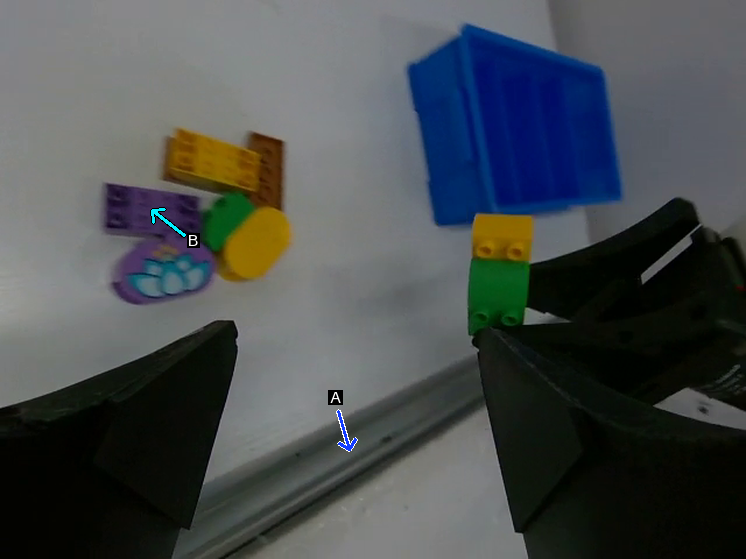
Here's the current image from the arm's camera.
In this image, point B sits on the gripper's left.
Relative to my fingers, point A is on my left.
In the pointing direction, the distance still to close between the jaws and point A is 7 centimetres.
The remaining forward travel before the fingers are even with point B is 15 centimetres.
